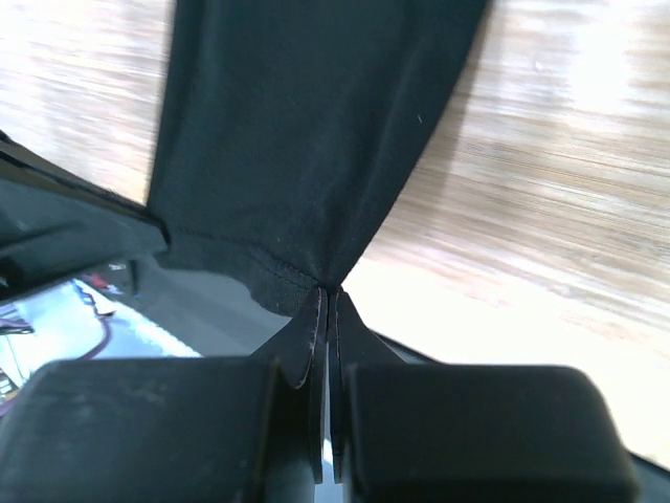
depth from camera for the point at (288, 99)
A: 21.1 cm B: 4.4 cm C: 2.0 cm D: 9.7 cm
A

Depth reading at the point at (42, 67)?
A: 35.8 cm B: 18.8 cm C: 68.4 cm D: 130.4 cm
A

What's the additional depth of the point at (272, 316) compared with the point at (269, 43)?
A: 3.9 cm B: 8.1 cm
B

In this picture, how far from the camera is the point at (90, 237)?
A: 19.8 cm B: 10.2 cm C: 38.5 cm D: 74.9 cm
A

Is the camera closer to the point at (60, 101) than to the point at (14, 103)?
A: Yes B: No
A

